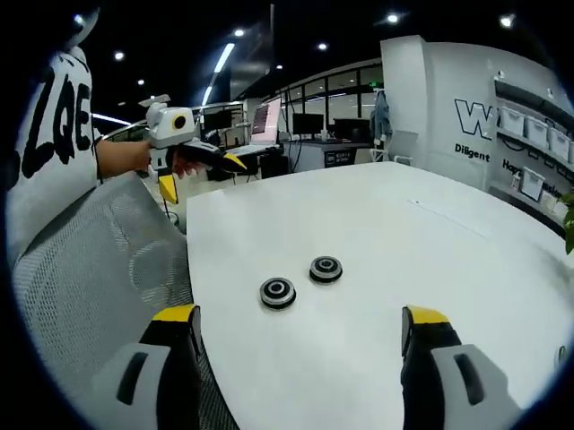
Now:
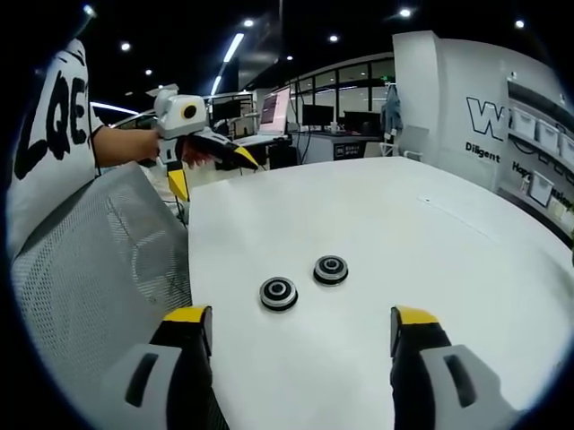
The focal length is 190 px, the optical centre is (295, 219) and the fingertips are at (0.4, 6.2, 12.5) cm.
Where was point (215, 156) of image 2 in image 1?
[205, 163]
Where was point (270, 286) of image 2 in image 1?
[269, 285]
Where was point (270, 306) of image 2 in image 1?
[270, 305]
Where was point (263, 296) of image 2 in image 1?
[263, 295]
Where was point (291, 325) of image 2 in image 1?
[291, 323]
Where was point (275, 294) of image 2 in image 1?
[275, 293]
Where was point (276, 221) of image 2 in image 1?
[271, 226]
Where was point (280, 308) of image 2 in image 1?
[279, 306]
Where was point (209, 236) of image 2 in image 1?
[206, 242]
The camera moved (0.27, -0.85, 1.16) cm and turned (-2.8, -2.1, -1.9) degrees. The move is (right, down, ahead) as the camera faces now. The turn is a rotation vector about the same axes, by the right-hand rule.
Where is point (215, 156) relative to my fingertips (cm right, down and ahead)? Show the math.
Same point in image 1: (205, 163)
Lens distortion: too large to triangulate
Depth ~ 28.1 cm
Right of the camera ~ -13.1 cm
Down from the camera ~ -10.4 cm
From the fingertips = (right, down, depth) - fingertips = (-13.1, -10.4, 28.1) - (0.4, 6.2, 12.5) = (-13.5, -16.6, 15.6) cm
Between the fingers? no
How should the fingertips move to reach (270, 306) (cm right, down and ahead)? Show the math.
Same point in image 1: (270, 305)
Lens distortion: small
Corrected for the turn = (270, 305) rotated by (2.8, 2.1, 1.9) degrees = (275, 293)
Parallax in y = 293 - 306 = -13 px
Pixels from centre = 293 - 219 = 74 px
Depth = (focal length * move down - pixels from centre * move ahead) / parallax = (190 * (-0.85) - 74 * 1.16) / (-13) = (-161.5 - 85.84) / (-13) = -247.34 / (-13) = 19.0 cm
Right of the camera ~ -2.7 cm
Down from the camera ~ 9.5 cm
From the fingertips = (right, down, depth) - fingertips = (-2.7, 9.5, 19.0) - (0.4, 6.2, 12.5) = (-3.1, 3.3, 6.5) cm
Between the fingers? no
